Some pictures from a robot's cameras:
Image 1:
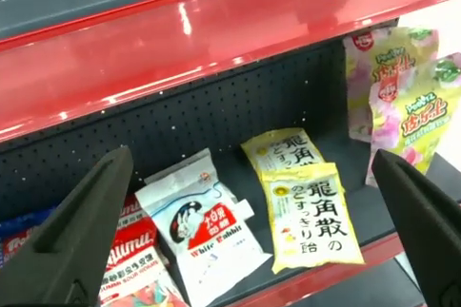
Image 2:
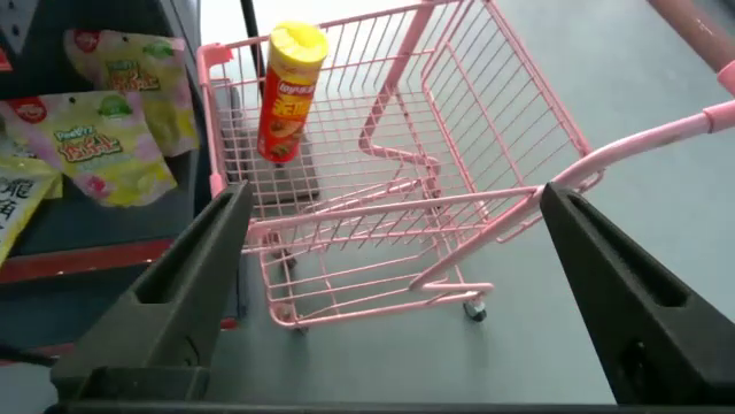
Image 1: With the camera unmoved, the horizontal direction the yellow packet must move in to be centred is left.
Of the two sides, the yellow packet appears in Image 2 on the left.
